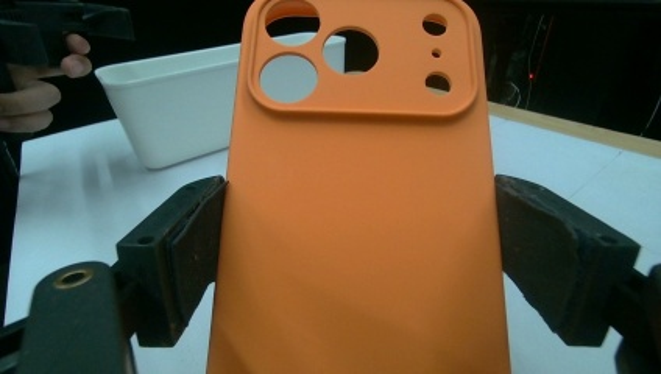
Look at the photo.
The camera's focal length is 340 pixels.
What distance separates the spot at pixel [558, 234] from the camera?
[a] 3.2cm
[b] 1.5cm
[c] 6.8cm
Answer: c
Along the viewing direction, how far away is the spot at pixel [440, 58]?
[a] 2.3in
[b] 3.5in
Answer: b
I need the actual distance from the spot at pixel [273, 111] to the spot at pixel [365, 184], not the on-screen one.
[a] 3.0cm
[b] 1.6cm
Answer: a
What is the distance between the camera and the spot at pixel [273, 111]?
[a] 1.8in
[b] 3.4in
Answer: b
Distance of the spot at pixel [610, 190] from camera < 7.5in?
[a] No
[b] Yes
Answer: a
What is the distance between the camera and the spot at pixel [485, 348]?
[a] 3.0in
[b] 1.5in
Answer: a
